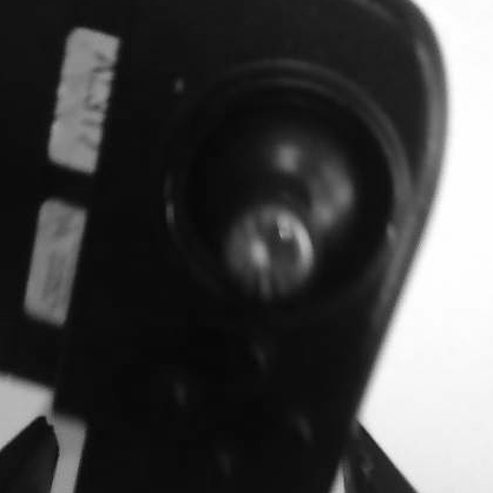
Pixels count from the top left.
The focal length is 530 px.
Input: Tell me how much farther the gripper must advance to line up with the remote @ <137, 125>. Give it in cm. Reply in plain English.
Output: 0.9 centimetres in the pointing direction.
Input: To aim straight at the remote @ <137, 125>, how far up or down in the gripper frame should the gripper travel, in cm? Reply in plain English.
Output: Offset is 5.5 centimetres up.
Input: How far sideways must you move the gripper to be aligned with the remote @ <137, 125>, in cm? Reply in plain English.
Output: My estimate is 0.7 centimetres left.
